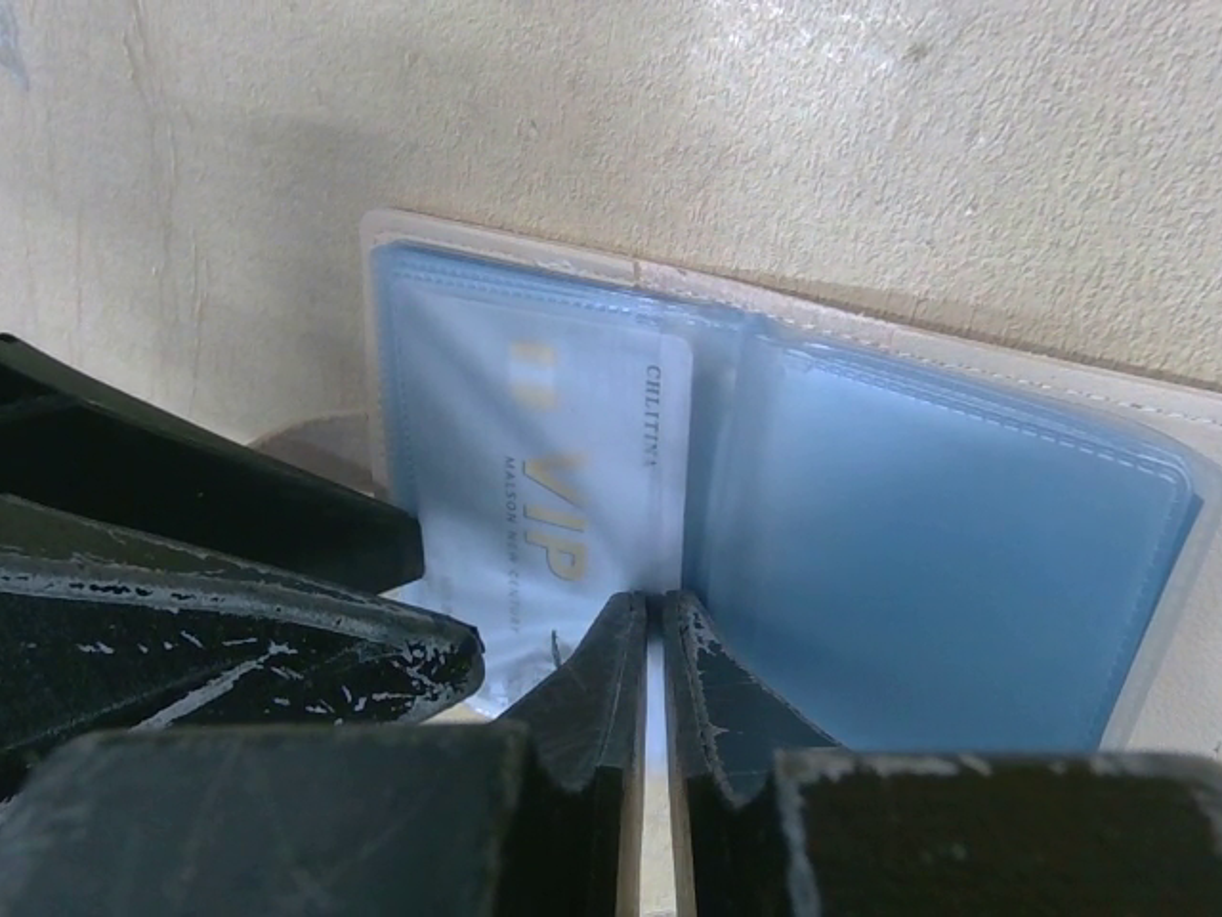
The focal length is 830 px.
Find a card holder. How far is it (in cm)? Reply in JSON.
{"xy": [919, 526], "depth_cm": 11.9}
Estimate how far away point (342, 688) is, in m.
0.125
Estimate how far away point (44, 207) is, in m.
0.206
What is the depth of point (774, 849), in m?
0.033
